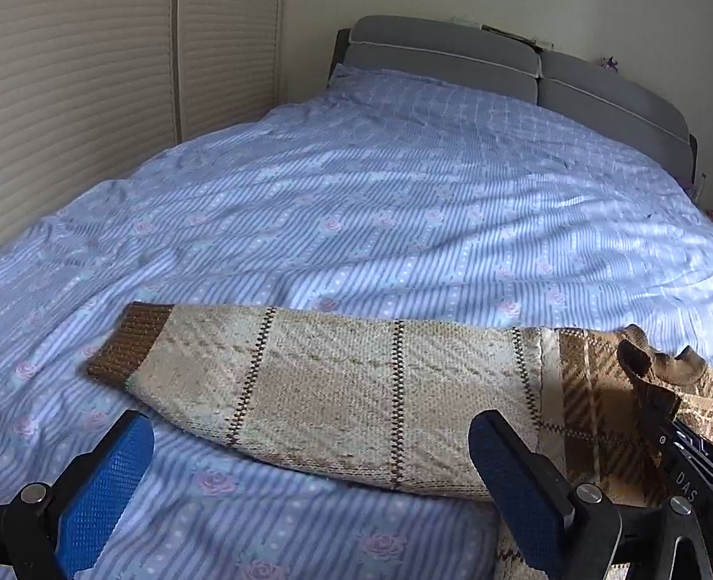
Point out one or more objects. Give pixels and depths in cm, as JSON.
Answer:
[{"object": "brown cuff", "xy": [130, 346], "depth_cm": 25.4}]

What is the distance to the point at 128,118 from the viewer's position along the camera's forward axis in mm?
1052

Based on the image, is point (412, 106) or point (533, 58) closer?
point (412, 106)

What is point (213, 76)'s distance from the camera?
141.6cm

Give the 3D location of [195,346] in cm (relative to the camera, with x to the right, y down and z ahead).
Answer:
(-11.7, 4.1, 26.0)

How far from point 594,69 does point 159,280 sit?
6.535 ft

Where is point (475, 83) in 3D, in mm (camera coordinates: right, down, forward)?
(540, -896, 1441)

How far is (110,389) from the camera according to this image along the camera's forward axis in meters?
0.227

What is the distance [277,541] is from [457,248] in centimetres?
33.3

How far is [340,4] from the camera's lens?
1643 millimetres

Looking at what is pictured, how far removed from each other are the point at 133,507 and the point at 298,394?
0.425ft

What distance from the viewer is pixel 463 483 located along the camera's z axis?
19.9 cm

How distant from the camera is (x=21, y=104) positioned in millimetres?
627

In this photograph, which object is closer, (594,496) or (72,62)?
(594,496)

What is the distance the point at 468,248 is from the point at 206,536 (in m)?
0.365

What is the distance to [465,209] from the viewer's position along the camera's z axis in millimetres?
496

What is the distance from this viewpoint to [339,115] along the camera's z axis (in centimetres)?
96.2

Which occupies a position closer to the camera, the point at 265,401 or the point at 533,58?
the point at 265,401
